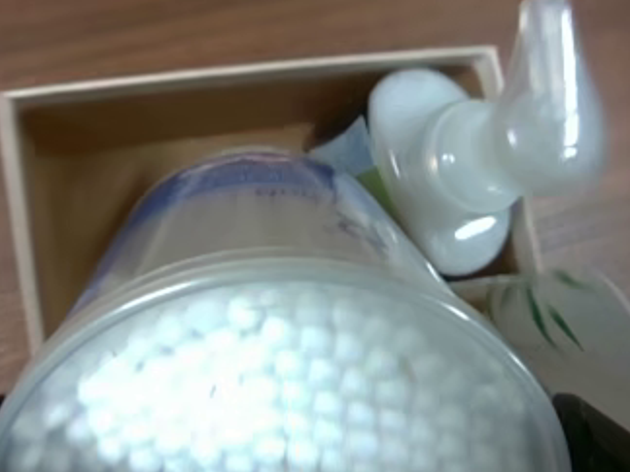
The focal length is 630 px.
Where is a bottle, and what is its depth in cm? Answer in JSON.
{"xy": [471, 154], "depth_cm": 20.1}
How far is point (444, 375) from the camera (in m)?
0.087
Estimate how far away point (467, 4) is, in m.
0.363
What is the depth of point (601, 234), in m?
0.369
